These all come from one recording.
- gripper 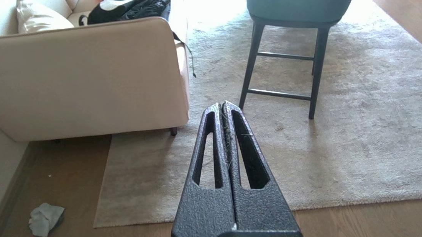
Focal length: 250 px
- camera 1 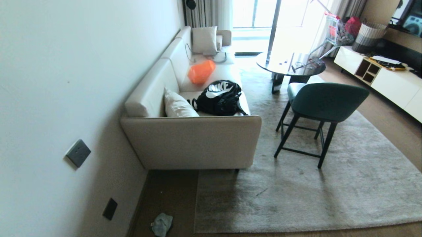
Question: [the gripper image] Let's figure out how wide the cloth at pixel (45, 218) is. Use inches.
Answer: 4.6

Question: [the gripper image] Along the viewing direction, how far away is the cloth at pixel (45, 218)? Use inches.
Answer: 40.3

